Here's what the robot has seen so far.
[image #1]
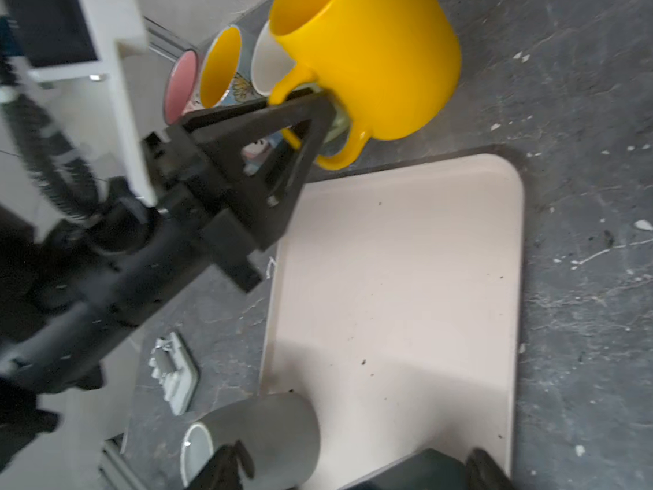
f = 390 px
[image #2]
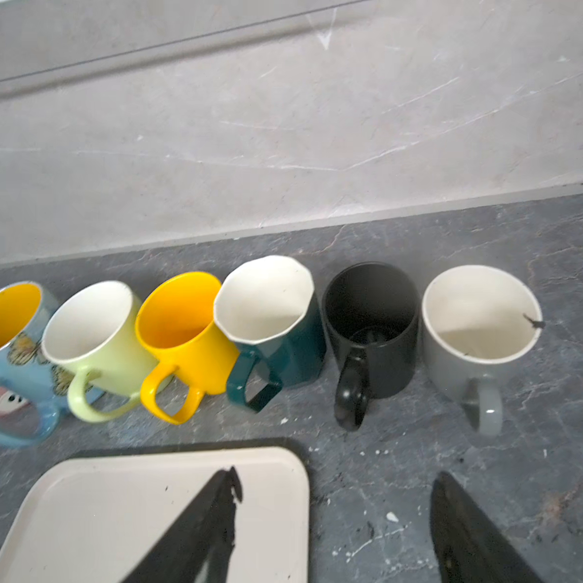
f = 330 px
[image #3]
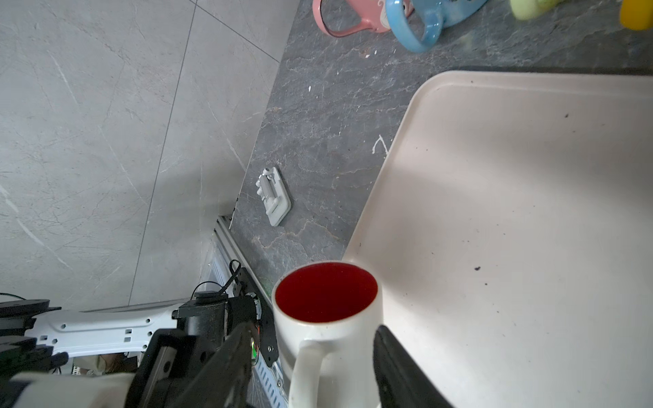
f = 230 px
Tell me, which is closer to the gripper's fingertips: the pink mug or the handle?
handle
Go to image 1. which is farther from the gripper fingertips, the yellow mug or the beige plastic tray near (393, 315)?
beige plastic tray
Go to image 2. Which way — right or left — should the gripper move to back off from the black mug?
left
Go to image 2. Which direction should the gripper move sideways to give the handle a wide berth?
left
